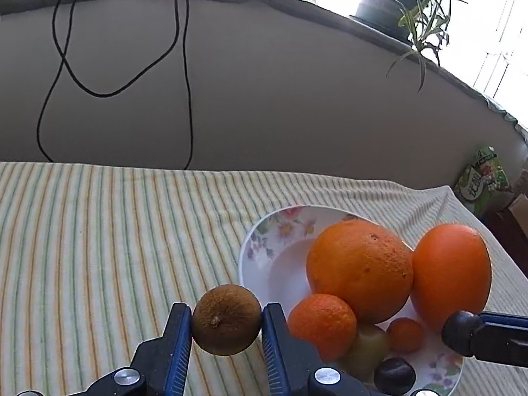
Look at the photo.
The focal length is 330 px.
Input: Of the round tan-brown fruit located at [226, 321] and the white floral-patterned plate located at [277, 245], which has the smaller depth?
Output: the round tan-brown fruit
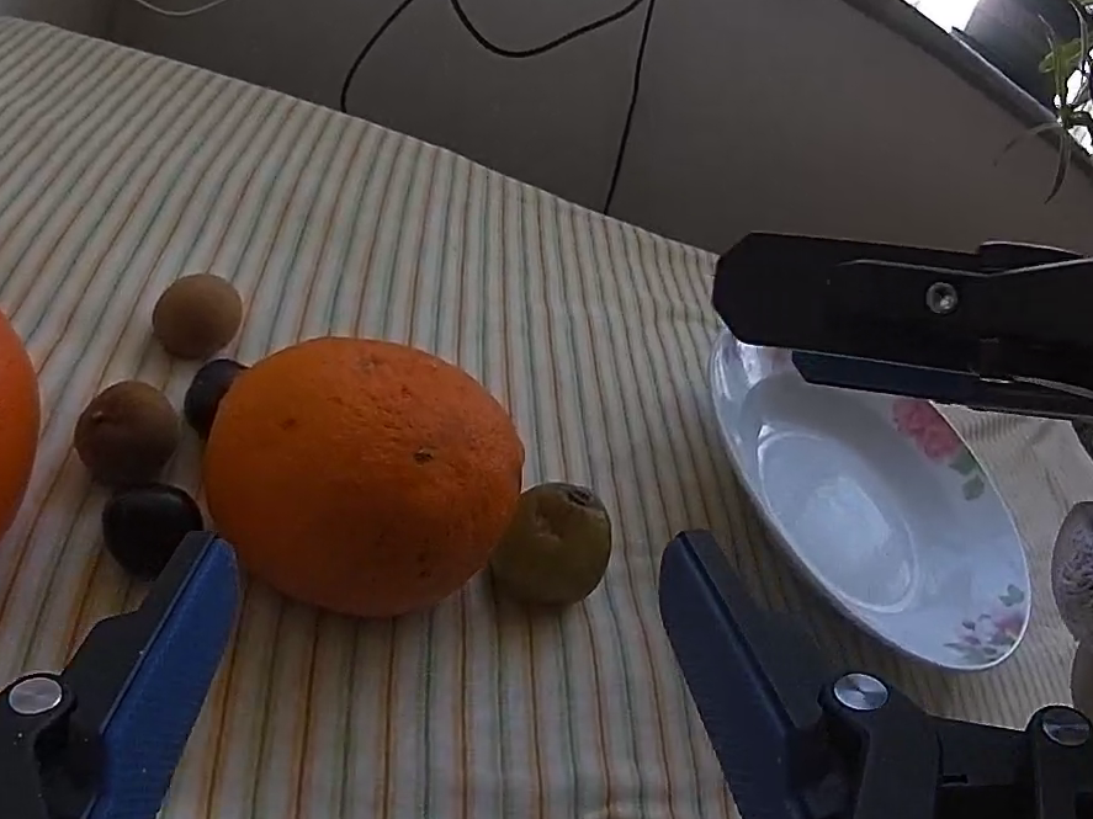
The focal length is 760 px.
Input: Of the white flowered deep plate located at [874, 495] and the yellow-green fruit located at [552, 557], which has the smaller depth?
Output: the yellow-green fruit
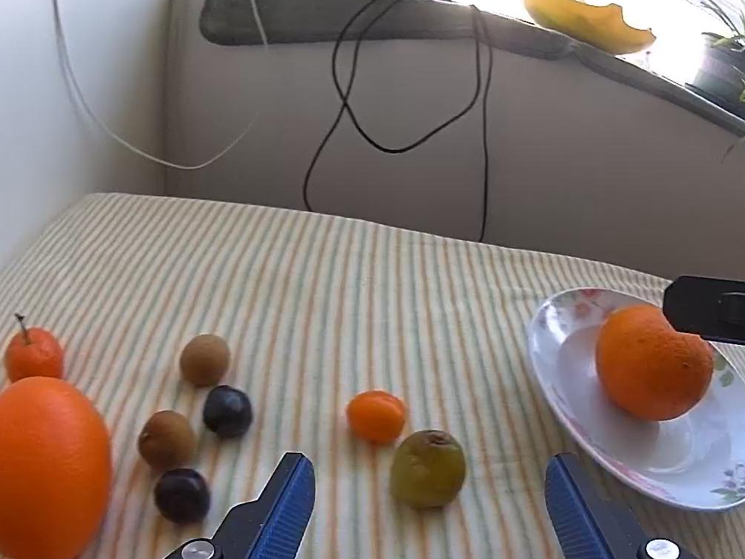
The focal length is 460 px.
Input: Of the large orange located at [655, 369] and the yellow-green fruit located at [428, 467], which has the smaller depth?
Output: the yellow-green fruit
